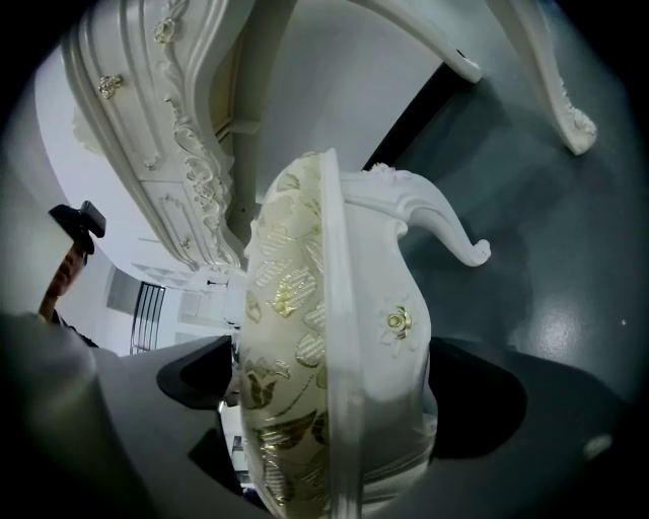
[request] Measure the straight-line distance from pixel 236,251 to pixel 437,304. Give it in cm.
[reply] 57.8 cm
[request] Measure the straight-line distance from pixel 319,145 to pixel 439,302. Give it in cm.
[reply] 65.4 cm
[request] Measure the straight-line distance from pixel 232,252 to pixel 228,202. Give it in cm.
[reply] 18.7 cm
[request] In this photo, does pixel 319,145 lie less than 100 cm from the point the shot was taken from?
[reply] Yes
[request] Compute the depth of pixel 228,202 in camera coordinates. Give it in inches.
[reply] 10.6 in
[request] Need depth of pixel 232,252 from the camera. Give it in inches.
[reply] 16.3 in
